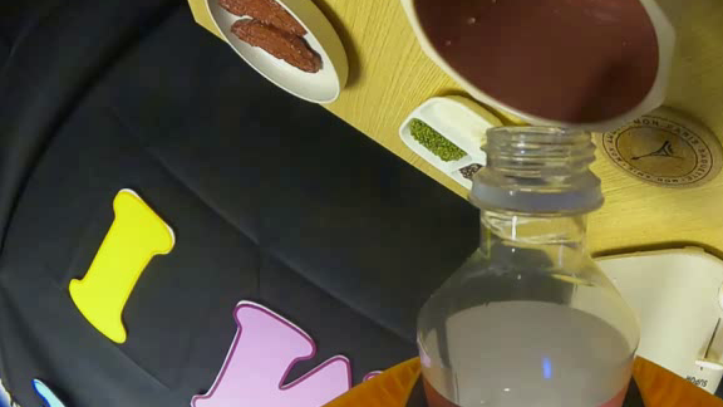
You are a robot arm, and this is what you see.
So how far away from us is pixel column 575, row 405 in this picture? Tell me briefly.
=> The range from the camera to pixel column 575, row 405 is 7.6 centimeters.
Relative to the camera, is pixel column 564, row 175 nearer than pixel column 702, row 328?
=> Yep.
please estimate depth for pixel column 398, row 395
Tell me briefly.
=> Pixel column 398, row 395 has a depth from the camera of 11.3 centimeters.
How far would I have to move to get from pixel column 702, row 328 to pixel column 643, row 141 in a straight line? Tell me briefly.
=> distance from pixel column 702, row 328 to pixel column 643, row 141 is roughly 20.7 centimeters
